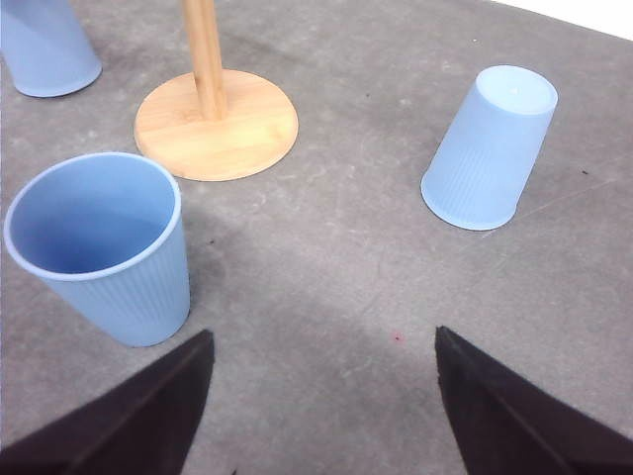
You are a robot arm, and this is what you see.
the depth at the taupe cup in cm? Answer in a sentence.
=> I don't see the taupe cup anywhere in the frame.
Compute the norm of the vector from the stand at column 216, row 124 to the point at column 384, row 224. (in cm) Answer in a sentence.
=> Between the stand at column 216, row 124 and the point at column 384, row 224, the distance is 18.1 cm.
Quick check: how far is the upright cup at column 104, row 248 from the point at column 14, row 65 in cm? Answer in a sentence.
=> From the upright cup at column 104, row 248 to the point at column 14, row 65 it is 26.5 cm.
Would you say the point at column 163, row 362 is behind the point at column 261, row 146, depth-wise, from the camera's view?
=> no
Please report the distance between the lens and the point at column 188, row 108. (in cm) Answer in a sentence.
=> From the viewpoint of this photo, the point at column 188, row 108 is 42.4 cm away.
